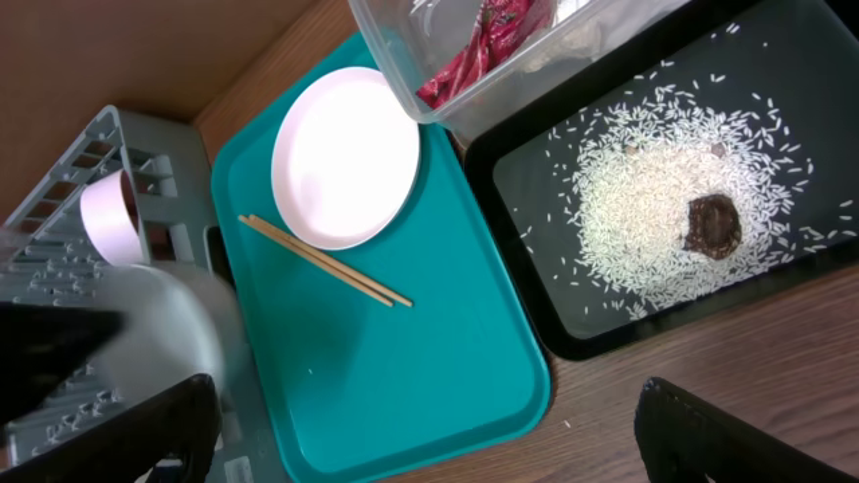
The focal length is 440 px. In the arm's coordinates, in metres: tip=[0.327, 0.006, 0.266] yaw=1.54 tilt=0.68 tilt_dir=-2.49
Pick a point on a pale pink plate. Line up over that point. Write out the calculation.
Pale pink plate: at (346, 145)
Spot straight below the gripper: (587, 311)
Error right in the picture ~ -0.233 m
Error up in the picture ~ 0.162 m
Picture right, in the arm's axes = (cos(yaw), sin(yaw)) = (cos(1.54), sin(1.54)) = (0.031, 1.000)
Picture up, in the arm's axes = (-sin(yaw), cos(yaw)) = (-1.000, 0.031)
Move = error right * picture right + error up * picture up = -0.233 * (0.031, 1.000) + 0.162 * (-1.000, 0.031) = (-0.169, -0.228) m
Goal = tip + move = (0.327, 0.006) + (-0.169, -0.228) = (0.158, -0.222) m
Distance to move = sqrt((-0.169)**2 + (-0.228)**2) = 0.284 m
Already lined up (within 0.02 m)? 0.284 >= 0.02, so no
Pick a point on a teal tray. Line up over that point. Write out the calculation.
Teal tray: at (404, 387)
Spot straight below the gripper: (587, 311)
Error right in the picture ~ -0.164 m
Error up in the picture ~ -0.077 m
Picture right, in the arm's axes = (cos(yaw), sin(yaw)) = (cos(1.54), sin(1.54)) = (0.031, 1.000)
Picture up, in the arm's axes = (-sin(yaw), cos(yaw)) = (-1.000, 0.031)
Move = error right * picture right + error up * picture up = -0.164 * (0.031, 1.000) + (-0.077) * (-1.000, 0.031) = (0.072, -0.166) m
Goal = tip + move = (0.327, 0.006) + (0.072, -0.166) = (0.399, -0.160) m
Distance to move = sqrt(0.072**2 + (-0.166)**2) = 0.181 m
Already lined up (within 0.02 m)? 0.181 >= 0.02, so no
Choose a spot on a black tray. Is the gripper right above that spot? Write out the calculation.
Black tray: at (803, 32)
Spot straight below the gripper: (587, 311)
Error right in the picture ~ 0.139 m
Error up in the picture ~ 0.186 m
Picture right, in the arm's axes = (cos(yaw), sin(yaw)) = (cos(1.54), sin(1.54)) = (0.031, 1.000)
Picture up, in the arm's axes = (-sin(yaw), cos(yaw)) = (-1.000, 0.031)
Move = error right * picture right + error up * picture up = 0.139 * (0.031, 1.000) + 0.186 * (-1.000, 0.031) = (-0.182, 0.145) m
Goal = tip + move = (0.327, 0.006) + (-0.182, 0.145) = (0.145, 0.151) m
Distance to move = sqrt((-0.182)**2 + 0.145**2) = 0.233 m
Lined up (within 0.02 m)? 0.233 >= 0.02, so no
